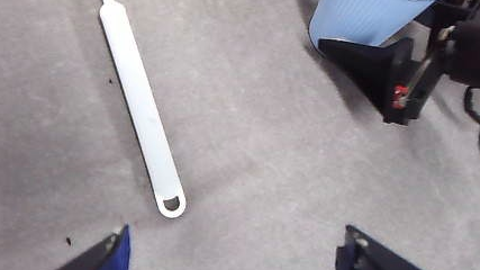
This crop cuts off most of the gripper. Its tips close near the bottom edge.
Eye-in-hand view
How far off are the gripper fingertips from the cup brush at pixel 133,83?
26.3 cm

